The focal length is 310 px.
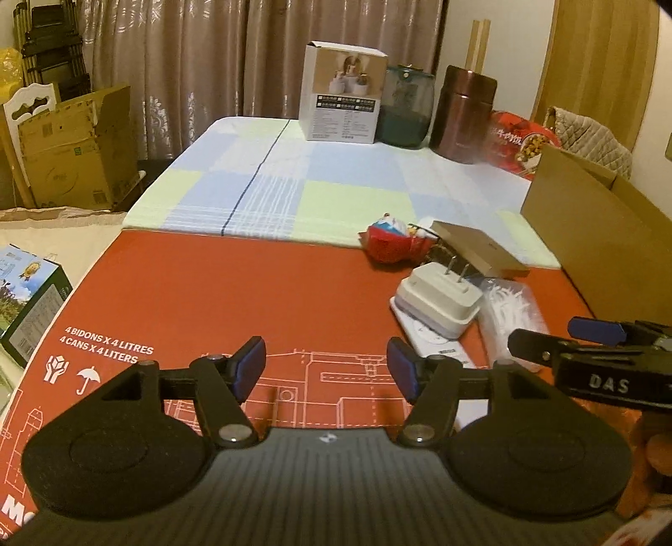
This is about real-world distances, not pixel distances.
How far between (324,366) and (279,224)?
0.580 ft

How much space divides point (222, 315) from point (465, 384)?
19.5 centimetres

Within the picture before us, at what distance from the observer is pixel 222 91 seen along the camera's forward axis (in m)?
1.286

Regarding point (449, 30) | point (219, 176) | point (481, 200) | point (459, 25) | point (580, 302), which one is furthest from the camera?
point (449, 30)

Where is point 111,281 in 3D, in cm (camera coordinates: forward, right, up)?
(24.5, -20.4, -1.3)

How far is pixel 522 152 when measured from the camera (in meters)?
0.560

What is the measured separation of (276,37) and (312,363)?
55.84 inches

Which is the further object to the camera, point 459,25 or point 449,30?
point 449,30

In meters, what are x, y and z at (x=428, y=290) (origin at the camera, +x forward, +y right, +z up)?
(0.228, 0.076, -0.018)

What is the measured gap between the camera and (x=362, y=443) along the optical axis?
0.190 feet

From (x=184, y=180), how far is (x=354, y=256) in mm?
263

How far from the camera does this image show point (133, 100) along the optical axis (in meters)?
1.225

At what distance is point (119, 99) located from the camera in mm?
767

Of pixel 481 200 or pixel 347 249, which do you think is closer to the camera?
pixel 347 249

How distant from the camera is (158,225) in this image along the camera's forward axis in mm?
313

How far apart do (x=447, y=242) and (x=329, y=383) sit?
0.577 feet

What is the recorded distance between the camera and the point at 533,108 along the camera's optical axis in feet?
1.979

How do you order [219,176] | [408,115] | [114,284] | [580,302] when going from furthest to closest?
[408,115], [219,176], [580,302], [114,284]

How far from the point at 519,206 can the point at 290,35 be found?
1.224 meters

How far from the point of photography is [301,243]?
0.318m

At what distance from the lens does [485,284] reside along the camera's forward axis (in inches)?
10.11

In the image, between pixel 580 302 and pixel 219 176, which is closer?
pixel 580 302

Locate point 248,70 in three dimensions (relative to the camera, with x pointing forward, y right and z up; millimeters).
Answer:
(1172, -352, 876)
